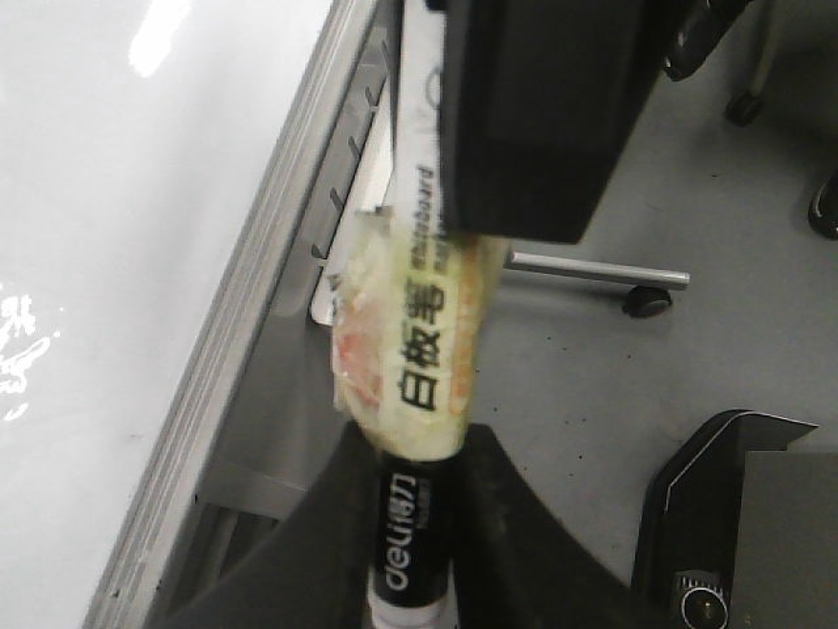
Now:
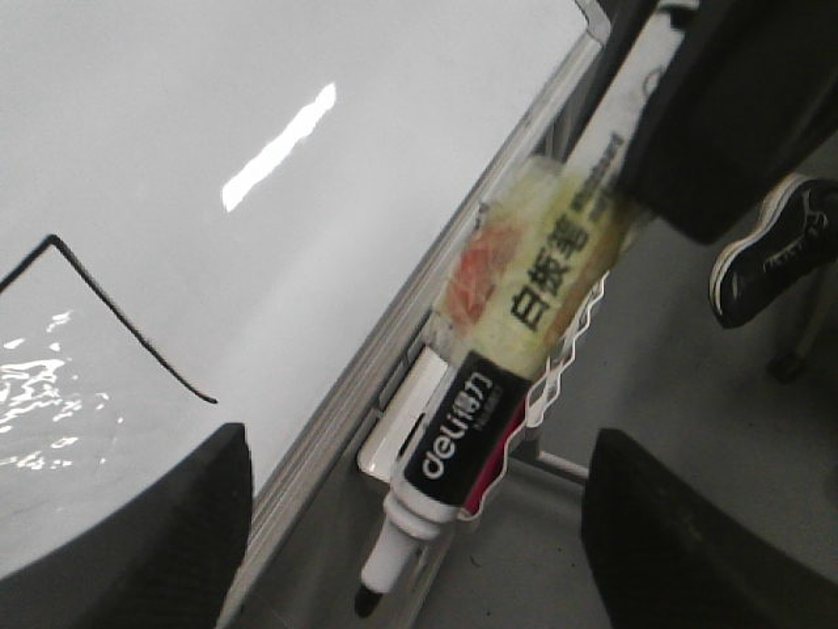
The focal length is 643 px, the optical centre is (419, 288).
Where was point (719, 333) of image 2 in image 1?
[671, 88]
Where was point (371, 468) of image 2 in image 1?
[325, 319]
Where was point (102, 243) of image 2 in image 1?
out of view
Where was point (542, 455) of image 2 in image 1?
[516, 256]
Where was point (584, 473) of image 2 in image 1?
[560, 263]
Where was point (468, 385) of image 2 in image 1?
moved
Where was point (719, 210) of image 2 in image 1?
moved
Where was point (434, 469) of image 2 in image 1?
moved
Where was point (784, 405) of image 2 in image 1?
[745, 147]
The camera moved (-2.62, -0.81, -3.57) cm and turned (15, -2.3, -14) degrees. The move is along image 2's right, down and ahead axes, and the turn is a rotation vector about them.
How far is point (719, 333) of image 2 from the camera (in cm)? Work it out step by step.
In image 1: (671, 88)
Lens distortion: small
Without the rotation = (671, 88) rotated by (-15, 2.3, 14) degrees = (713, 327)
Disparity in x = 713 - 719 = -6 px, too small to triangulate
Depth ≈ 138.2 cm
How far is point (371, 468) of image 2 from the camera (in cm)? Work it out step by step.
In image 1: (325, 319)
Lens distortion: small
Without the rotation = (325, 319) rotated by (-15, 2.3, 14) degrees = (322, 469)
Disparity in x = 322 - 371 = -49 px
Pixels from centre = 322 - 419 = -97 px
Depth = (focal length * move right - pixels from centre * move ahead) / disparity = (643 * (-2.62) - (-97) * (-3.57)) / (-49) = (-1684.66 - 346.29) / (-49) = -2030.95 / (-49) = 41.4 cm
